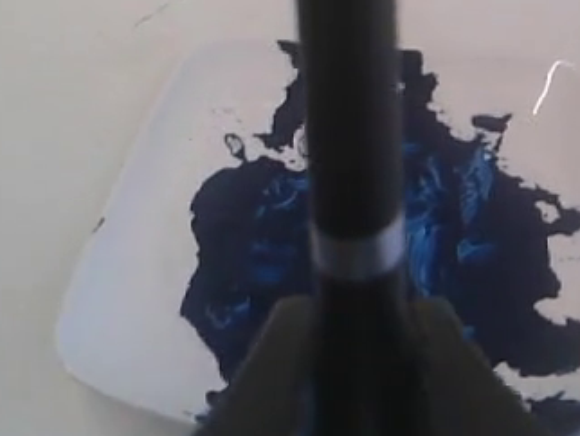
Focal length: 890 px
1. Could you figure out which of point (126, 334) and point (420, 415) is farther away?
Point (126, 334).
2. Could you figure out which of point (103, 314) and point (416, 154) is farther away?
Point (416, 154).
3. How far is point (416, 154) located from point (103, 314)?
17.8cm.
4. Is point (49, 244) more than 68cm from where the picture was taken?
No.
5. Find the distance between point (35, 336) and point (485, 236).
21.1cm.
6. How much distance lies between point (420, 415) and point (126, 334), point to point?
31.3cm.
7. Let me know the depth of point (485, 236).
42.5cm.
